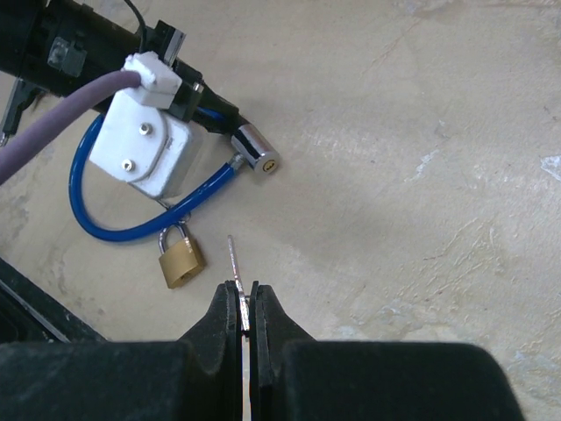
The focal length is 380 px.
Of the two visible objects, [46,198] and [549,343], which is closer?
[549,343]

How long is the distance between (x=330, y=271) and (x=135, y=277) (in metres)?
0.19

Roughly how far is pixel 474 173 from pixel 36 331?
1.427ft

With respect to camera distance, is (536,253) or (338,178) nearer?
(536,253)

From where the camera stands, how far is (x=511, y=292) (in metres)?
0.23

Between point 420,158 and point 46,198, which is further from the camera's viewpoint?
point 46,198

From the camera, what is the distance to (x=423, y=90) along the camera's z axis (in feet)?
0.94

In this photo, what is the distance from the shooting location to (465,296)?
0.24m

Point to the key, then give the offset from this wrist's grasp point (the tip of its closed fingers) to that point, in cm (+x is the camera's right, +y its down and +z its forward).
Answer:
(233, 256), offset (-2.6, 1.0, 16.4)

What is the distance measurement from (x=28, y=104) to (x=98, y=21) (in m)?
0.38

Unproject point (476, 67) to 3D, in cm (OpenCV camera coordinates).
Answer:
(13.6, -10.0, 27.5)

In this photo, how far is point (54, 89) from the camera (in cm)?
22.2

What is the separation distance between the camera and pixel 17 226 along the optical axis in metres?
0.45

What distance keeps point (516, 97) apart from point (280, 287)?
0.673ft

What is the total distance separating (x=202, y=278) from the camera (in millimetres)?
319

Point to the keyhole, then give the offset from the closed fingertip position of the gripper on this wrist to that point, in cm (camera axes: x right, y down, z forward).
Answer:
(270, 165), offset (0.4, -6.5, 16.7)

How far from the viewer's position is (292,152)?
1.039 feet

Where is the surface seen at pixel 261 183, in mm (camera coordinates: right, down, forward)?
(-16, -22, 321)

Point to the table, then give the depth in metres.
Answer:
[444, 132], 0.271 metres

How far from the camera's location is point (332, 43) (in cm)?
32.9
